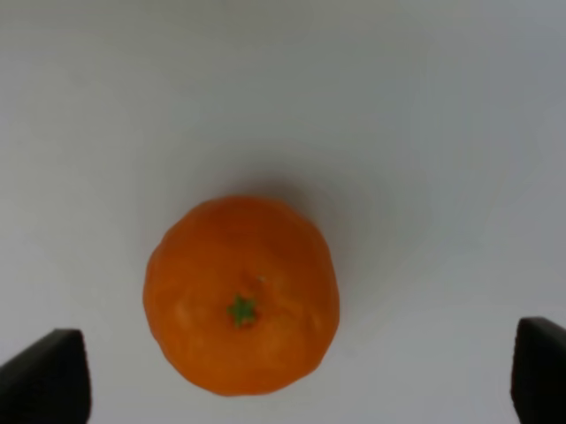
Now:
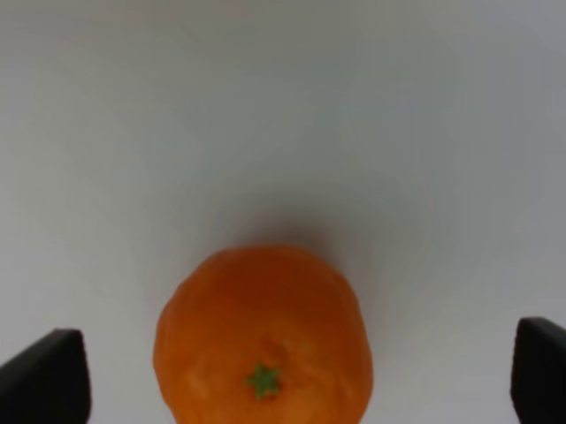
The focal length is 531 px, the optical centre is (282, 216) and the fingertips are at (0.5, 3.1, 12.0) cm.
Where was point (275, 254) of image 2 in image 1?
[254, 203]
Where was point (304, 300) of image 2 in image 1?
[279, 243]
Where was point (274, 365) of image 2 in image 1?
[251, 297]
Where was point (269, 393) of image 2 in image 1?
[246, 321]
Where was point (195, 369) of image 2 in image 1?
[182, 301]
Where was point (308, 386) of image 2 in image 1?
[280, 315]
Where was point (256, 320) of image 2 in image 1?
[236, 258]
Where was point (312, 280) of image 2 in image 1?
[287, 226]
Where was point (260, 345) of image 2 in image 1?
[239, 280]
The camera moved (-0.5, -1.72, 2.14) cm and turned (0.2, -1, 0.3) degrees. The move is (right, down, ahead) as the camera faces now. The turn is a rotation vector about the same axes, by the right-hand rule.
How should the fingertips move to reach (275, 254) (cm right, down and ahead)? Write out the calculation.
Match in image 1: (254, 203)
Lens distortion: small
With the camera's turn undone = (254, 203) rotated by (-0.2, 1, -0.3) degrees = (263, 205)
Parallax in y = 205 - 254 = -49 px
Pixels from centre = 205 - 216 = -11 px
Depth = (focal length * move down - pixels from centre * move ahead) / parallax = (531 * (-1.72) - (-11) * 2.14) / (-49) = (-913.32 - (-23.54)) / (-49) = -889.78 / (-49) = 18.2 cm
Right of the camera = (x - centre x) * depth / focal length = (275 - 282) * 18.2 / 531 = -0.2 cm
Down from the camera = (y - centre y) * depth / focal length = (254 - 216) * 18.2 / 531 = 1.3 cm
Offset = (right, down, depth) - fingertips = (-0.2, 1.3, 18.2) - (0.5, 3.1, 12.0) = (-0.7, -1.8, 6.2) cm
Between the fingers? no
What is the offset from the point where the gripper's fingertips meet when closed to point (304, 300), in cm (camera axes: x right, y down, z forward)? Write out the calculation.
Match in image 1: (279, 243)
Lens distortion: small
With the camera's turn undone = (279, 243) rotated by (-0.2, 1, -0.3) degrees = (288, 245)
Parallax in y = 245 - 300 = -55 px
Pixels from centre = 245 - 216 = 29 px
Depth = (focal length * move down - pixels from centre * move ahead) / parallax = (531 * (-1.72) - 29 * 2.14) / (-55) = (-913.32 - 62.06) / (-55) = -975.38 / (-55) = 17.7 cm
Right of the camera = (x - centre x) * depth / focal length = (304 - 282) * 17.7 / 531 = 0.7 cm
Down from the camera = (y - centre y) * depth / focal length = (300 - 216) * 17.7 / 531 = 2.8 cm
Offset = (right, down, depth) - fingertips = (0.7, 2.8, 17.7) - (0.5, 3.1, 12.0) = (0.2, -0.3, 5.7) cm
Between the fingers? no
